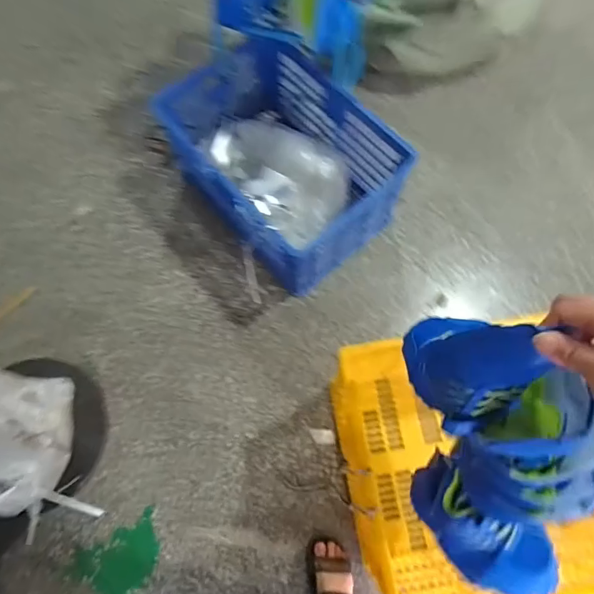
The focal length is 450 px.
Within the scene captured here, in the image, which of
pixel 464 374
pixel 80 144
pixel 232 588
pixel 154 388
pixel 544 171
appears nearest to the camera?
pixel 464 374

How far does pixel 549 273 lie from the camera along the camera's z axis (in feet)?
4.551

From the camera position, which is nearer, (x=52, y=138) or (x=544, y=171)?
(x=544, y=171)

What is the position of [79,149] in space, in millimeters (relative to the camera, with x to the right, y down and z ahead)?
(-778, -527, 1599)

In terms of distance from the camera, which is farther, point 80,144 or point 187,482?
point 80,144

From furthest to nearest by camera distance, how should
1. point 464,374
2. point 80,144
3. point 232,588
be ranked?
point 80,144 → point 232,588 → point 464,374

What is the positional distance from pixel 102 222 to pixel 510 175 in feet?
4.266

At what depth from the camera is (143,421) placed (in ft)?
3.954

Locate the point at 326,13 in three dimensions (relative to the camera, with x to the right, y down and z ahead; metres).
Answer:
(0.071, -0.674, 1.062)

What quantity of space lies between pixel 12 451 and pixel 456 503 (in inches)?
29.82

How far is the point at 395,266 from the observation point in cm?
131.9

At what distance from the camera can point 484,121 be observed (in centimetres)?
147.3

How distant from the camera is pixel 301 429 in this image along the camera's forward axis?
3.913 feet

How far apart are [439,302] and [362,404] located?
1.268 ft

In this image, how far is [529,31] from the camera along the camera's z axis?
139.5 centimetres

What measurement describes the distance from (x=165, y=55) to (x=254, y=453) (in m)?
1.505

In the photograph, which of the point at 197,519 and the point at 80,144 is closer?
the point at 197,519

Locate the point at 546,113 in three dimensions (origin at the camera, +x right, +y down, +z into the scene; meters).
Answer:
(0.819, -0.603, 1.468)

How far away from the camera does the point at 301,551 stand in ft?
3.603

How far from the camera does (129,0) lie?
1663 millimetres

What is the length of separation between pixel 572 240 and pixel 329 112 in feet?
2.745

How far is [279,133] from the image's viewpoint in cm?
133.3

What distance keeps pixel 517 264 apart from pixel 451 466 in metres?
0.925
